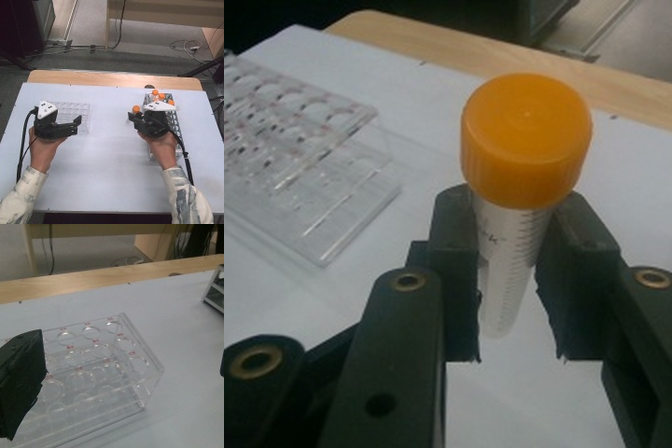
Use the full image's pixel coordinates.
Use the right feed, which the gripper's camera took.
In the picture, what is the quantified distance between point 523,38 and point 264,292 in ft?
4.860

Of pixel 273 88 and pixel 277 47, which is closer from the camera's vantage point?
pixel 273 88

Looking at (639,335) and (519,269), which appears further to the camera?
(519,269)

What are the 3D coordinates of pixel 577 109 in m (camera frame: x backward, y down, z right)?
(-0.064, -0.018, 0.021)

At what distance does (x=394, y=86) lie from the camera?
39.2cm

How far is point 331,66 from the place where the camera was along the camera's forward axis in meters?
0.431

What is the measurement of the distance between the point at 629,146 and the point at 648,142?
0.61 inches

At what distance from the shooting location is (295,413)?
0.193 ft

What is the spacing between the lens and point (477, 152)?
63 mm

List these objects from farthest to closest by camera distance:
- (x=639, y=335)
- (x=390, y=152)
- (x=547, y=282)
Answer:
1. (x=390, y=152)
2. (x=547, y=282)
3. (x=639, y=335)

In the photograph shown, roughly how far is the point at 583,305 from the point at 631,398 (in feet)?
0.059

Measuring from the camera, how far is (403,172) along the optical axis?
31.6cm

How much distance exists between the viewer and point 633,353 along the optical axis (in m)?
0.069

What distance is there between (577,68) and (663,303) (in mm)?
405

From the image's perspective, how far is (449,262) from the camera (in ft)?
0.250

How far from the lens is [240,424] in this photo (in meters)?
0.051

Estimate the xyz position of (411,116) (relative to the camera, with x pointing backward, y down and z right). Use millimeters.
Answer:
(-359, -94, -31)
